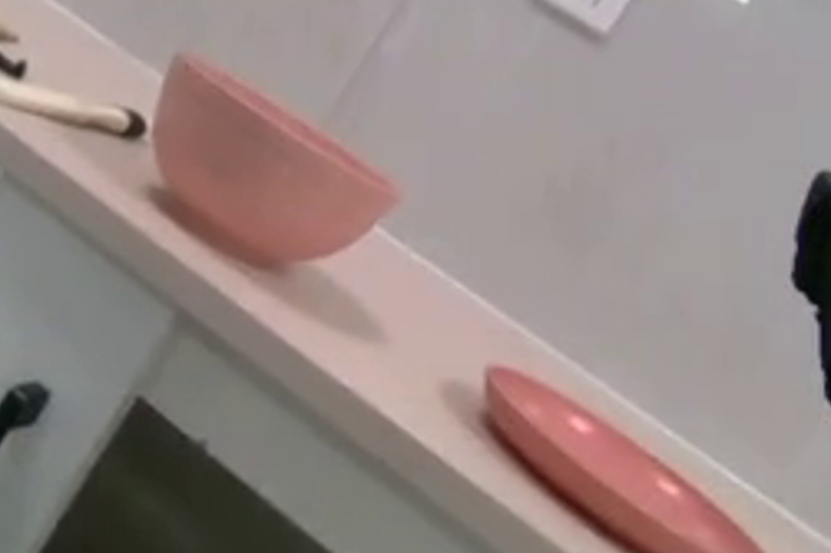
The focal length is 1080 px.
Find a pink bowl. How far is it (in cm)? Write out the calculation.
Location: (273, 187)
Edges: (157, 118), (350, 240)
Apparent span = √((350 − 157)² + (240 − 118)²) = 228 px
Actual span ≈ 11.9 cm
Depth = focal length × actual span ÷ apparent span = 1080 × 11.9 ÷ 228 = 56.4 cm
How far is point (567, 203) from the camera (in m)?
1.010
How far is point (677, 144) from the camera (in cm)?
98.1
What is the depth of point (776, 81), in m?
0.958
